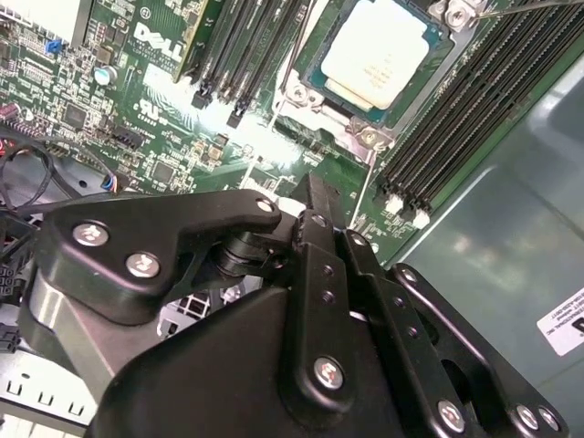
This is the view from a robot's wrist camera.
Which is farther from the spot the photo was taken from, the point at 207,212 or the cpu at 381,49?
(a) the cpu at 381,49
(b) the point at 207,212
Answer: a
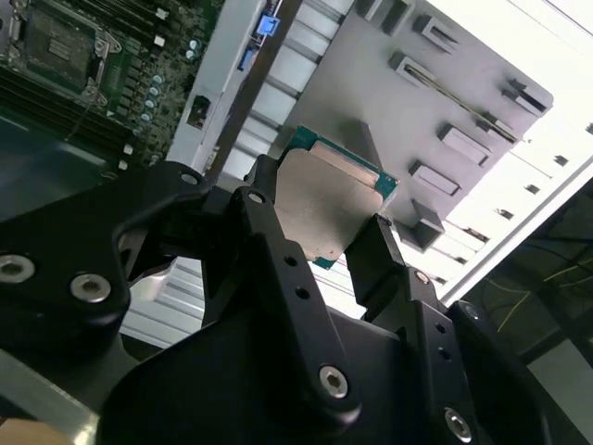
Which is farther from the spot the photo was taken from, the point at 209,80 or the cpu at 329,198?
(a) the cpu at 329,198
(b) the point at 209,80
Answer: b
